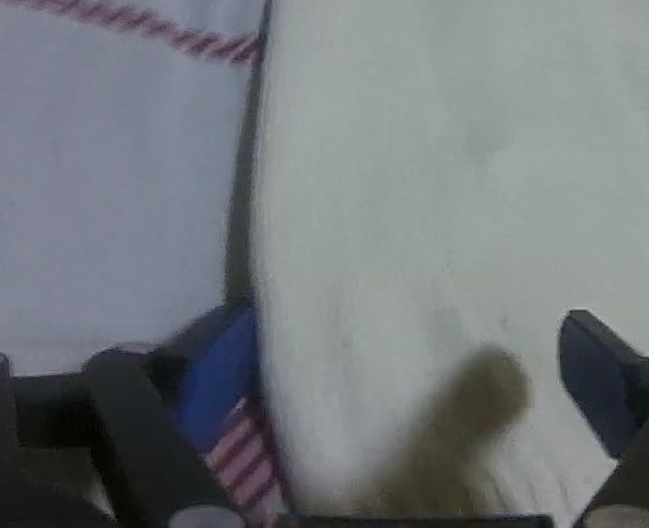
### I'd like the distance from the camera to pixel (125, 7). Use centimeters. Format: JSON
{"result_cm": 17.7}

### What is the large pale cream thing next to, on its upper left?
It is next to a white surface with a red striped line across it.

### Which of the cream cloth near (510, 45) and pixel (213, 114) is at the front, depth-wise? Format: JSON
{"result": "pixel (213, 114)"}

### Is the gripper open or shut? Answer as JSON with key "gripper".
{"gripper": "open"}

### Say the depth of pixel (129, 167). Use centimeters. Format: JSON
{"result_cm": 15.4}

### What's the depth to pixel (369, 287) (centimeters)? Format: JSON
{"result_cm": 16.5}

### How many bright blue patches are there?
Just one

